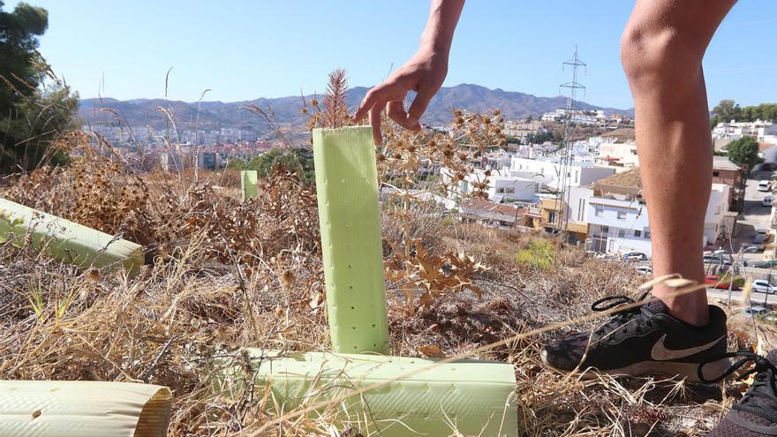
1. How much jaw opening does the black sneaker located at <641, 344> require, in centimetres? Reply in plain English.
That'd be about 11.5 cm.
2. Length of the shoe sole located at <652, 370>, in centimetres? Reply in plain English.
27.1 cm, roughly.
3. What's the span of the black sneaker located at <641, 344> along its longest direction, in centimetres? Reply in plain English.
Probably 26.9 cm.
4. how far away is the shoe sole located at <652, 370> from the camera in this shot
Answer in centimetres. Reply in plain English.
That's 115.4 cm.
